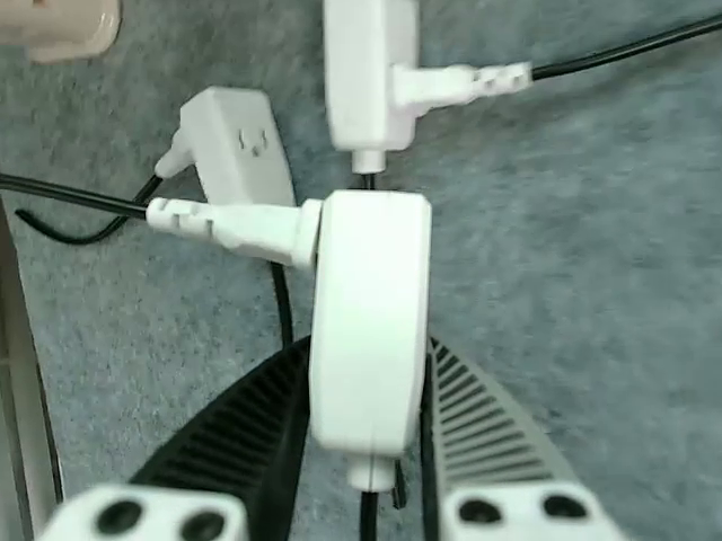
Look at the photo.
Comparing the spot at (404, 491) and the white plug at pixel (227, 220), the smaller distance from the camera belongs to the white plug at pixel (227, 220).
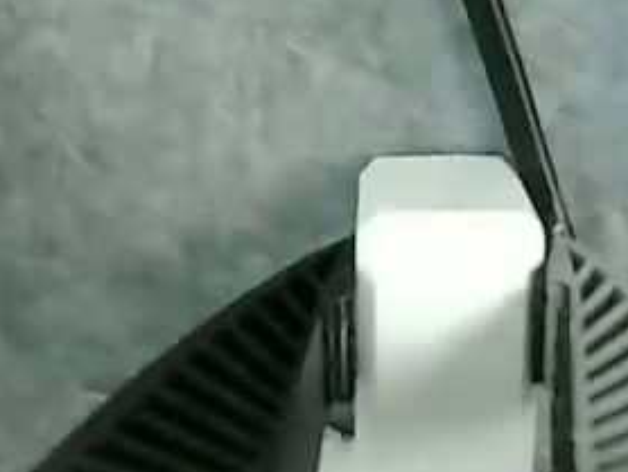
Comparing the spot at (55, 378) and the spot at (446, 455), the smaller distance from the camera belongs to the spot at (446, 455).
